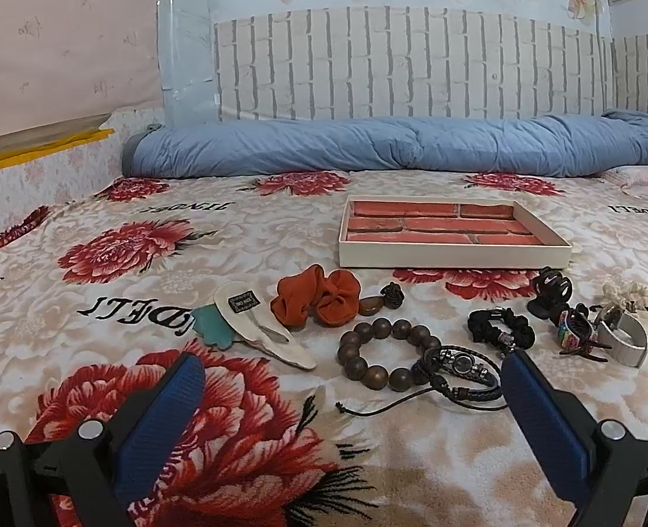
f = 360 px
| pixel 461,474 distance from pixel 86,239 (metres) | 0.766 |
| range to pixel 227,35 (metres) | 1.294 |
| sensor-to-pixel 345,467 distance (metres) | 0.200 |
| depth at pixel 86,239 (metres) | 0.642 |
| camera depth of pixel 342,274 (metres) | 0.389 |
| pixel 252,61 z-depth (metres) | 1.340 |
